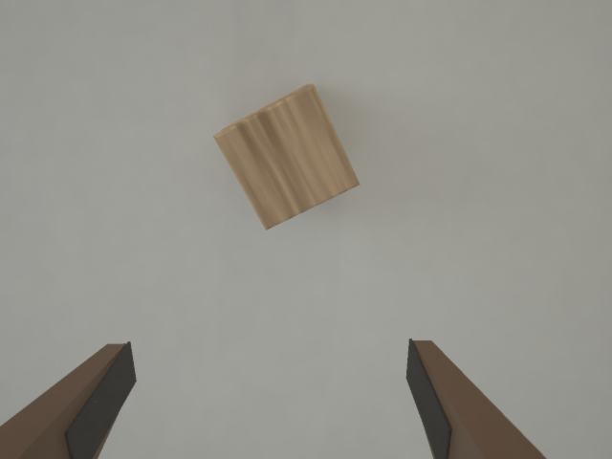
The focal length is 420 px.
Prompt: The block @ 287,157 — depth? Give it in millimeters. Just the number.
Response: 177

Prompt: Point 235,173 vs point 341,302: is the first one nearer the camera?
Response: yes

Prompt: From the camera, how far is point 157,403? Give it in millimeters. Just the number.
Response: 270

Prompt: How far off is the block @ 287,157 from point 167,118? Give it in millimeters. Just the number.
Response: 77

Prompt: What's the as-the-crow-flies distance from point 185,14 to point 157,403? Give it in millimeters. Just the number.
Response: 226

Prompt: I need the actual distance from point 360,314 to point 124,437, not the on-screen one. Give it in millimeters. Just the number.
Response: 175

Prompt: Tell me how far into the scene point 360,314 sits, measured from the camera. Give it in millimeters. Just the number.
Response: 255

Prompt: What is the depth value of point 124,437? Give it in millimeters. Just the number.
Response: 278

